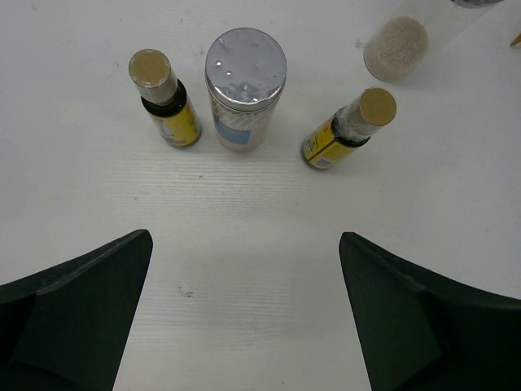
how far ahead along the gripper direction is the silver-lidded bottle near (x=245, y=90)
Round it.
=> 0.11m ahead.
